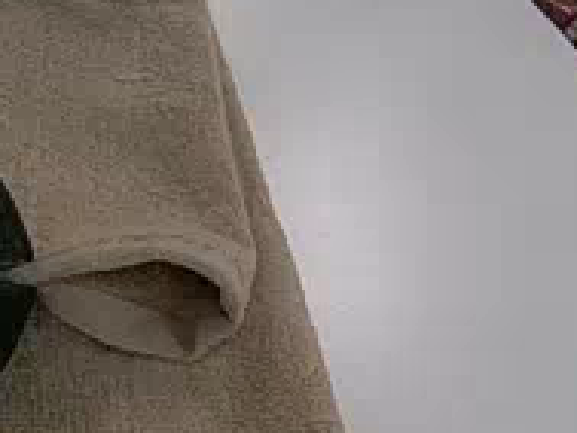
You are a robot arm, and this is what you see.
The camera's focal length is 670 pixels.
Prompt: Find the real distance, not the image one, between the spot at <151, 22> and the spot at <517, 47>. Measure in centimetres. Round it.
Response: about 31 cm

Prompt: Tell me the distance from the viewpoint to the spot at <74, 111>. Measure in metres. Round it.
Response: about 0.26 m

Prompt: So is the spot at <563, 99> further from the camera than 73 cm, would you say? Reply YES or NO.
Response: NO

